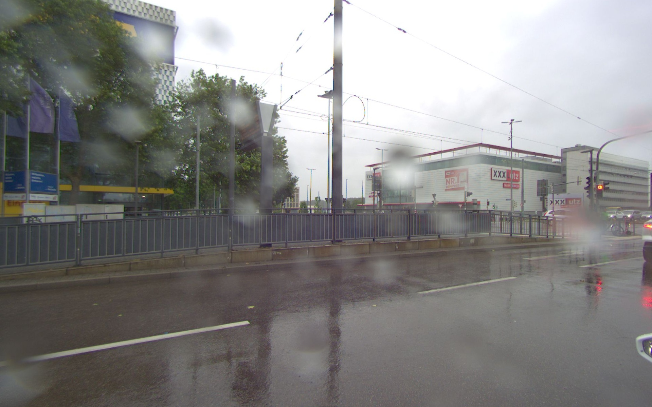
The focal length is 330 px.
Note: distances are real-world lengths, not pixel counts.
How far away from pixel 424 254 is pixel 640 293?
612cm

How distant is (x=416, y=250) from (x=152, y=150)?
28891mm

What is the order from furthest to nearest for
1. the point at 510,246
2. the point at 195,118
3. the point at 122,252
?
the point at 510,246, the point at 195,118, the point at 122,252

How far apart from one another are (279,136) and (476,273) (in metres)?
31.0

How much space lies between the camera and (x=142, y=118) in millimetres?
29842

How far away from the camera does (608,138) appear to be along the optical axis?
1991 centimetres

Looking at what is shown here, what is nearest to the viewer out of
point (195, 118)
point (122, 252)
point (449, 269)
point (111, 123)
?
point (122, 252)

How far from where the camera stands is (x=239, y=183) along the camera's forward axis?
35549 millimetres

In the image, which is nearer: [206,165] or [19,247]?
[19,247]

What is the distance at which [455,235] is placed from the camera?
1169 centimetres

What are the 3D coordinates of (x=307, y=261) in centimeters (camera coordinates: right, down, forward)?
(-52, 131, 822)

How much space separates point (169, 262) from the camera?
23.0 ft

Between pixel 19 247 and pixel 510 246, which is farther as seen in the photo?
pixel 510 246

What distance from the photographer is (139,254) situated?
6.99 m

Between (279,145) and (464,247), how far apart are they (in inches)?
1225

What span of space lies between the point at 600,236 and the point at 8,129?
4013 centimetres

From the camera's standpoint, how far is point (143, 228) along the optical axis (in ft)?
22.7

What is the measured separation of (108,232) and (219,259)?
2.20 m

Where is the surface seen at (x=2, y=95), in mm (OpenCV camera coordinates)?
(-20790, -6801, 21309)

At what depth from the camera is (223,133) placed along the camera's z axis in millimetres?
36676

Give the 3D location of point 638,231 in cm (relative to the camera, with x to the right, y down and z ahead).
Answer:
(905, 70, 975)

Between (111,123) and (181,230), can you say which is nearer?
(181,230)

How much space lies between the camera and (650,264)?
9.30 metres
